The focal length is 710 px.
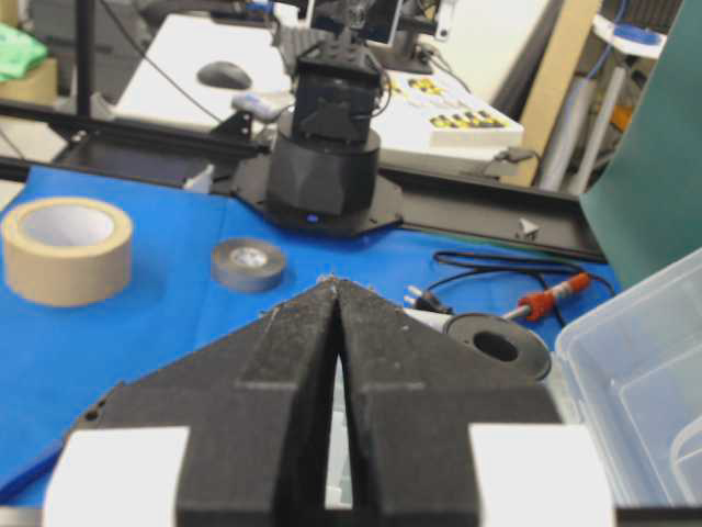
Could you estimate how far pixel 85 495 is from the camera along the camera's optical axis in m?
0.077

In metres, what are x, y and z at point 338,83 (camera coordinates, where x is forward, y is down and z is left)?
(0.742, -0.198, 0.008)

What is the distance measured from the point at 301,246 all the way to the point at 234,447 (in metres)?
0.694

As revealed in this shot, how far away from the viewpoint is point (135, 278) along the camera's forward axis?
0.687 metres

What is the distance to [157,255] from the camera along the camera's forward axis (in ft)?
2.384

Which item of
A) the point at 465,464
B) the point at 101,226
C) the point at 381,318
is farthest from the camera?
the point at 101,226

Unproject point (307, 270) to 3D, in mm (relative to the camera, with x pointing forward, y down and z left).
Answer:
(728, -3, 40)

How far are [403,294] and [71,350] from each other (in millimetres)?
308

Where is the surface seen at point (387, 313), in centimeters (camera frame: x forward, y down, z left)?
(12.6, 0.7, -0.7)

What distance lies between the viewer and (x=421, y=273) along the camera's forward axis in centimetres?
74.1

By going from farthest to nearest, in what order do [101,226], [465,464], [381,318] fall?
[101,226], [381,318], [465,464]

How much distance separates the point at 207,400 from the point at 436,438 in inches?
1.10

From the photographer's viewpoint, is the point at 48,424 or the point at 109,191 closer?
the point at 48,424

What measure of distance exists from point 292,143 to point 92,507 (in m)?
0.716

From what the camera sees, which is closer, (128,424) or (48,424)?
(128,424)

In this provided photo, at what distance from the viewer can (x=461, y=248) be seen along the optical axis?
2.617ft

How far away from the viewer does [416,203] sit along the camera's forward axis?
896 mm

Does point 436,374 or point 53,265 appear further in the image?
point 53,265

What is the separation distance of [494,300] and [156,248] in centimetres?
34.9

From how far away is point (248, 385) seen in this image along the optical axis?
0.085 metres

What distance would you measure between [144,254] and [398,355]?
0.662 meters

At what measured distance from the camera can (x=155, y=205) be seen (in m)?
0.820

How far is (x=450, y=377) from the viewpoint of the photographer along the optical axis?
0.094 meters
